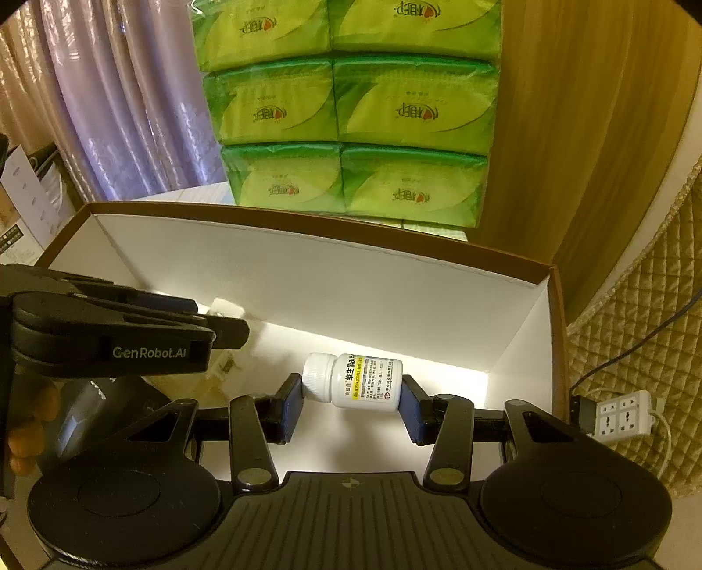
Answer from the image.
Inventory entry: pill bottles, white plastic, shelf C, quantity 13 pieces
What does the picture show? A black gripper holds a small white bottle over an open box with a white interior, with green packs stacked behind it.
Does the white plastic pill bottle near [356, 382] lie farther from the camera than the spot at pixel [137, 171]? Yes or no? no
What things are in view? Grippers, bottle, open box, green packs, curtain, power strip
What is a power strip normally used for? Powering several electrical devices
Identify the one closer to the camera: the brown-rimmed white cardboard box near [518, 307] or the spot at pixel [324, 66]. the brown-rimmed white cardboard box near [518, 307]
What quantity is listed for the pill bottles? 13 pieces
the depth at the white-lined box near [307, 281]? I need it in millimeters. 194 millimetres
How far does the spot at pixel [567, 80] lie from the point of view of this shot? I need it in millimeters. 266 millimetres
